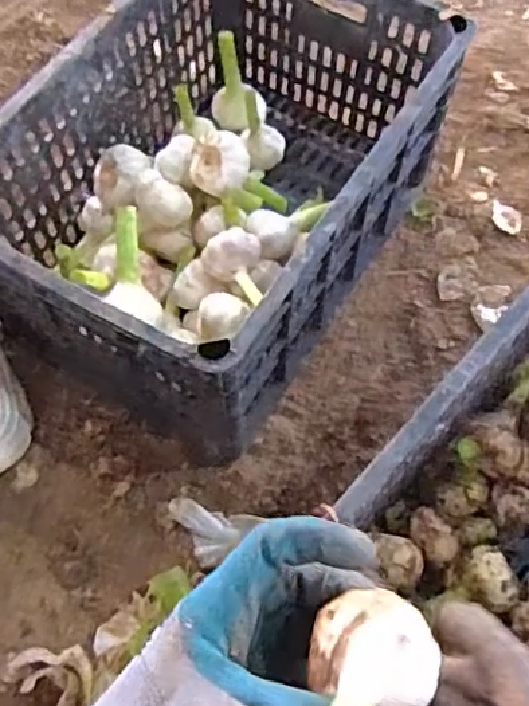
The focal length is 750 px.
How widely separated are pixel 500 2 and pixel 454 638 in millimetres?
979

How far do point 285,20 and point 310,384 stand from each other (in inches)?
15.74

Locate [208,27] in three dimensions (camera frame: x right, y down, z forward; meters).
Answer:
(-0.062, -0.366, 0.850)

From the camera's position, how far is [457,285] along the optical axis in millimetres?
842

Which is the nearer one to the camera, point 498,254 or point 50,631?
point 50,631

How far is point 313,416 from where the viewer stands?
77.6 cm

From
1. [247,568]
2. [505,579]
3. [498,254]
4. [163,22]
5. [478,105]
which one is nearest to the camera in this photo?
[247,568]

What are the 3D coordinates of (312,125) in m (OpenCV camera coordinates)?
(0.058, -0.275, 0.910)

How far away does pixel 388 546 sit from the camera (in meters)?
0.618

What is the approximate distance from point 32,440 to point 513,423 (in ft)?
1.514

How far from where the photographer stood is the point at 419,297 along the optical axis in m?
0.832

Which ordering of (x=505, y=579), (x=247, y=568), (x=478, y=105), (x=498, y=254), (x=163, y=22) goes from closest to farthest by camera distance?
(x=247, y=568) < (x=505, y=579) < (x=163, y=22) < (x=498, y=254) < (x=478, y=105)

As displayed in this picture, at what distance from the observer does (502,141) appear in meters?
0.941

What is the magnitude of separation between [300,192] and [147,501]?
15.38 inches

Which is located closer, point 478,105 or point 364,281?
point 364,281

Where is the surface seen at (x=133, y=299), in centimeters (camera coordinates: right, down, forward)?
(-11.8, -4.8, 68.8)

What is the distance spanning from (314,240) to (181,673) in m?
0.369

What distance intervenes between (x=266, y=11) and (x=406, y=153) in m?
0.229

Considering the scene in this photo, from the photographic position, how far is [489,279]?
0.847 meters

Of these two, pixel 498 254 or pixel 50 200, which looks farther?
pixel 498 254

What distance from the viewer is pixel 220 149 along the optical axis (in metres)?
0.720

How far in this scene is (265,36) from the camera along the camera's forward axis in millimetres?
856

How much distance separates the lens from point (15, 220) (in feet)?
2.335
